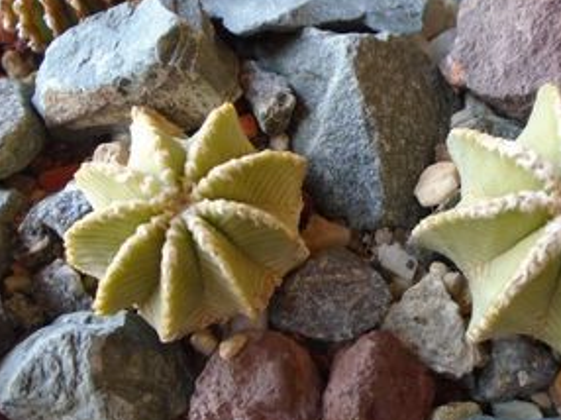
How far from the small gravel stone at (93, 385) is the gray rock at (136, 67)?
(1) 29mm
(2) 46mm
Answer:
2
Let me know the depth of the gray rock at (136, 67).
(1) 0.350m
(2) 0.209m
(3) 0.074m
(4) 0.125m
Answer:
2
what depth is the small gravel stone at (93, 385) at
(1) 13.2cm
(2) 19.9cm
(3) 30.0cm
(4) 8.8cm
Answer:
2
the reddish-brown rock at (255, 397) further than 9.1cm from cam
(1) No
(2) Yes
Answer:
2
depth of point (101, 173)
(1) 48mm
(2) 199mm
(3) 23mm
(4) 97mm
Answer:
2
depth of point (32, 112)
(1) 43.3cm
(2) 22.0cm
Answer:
2
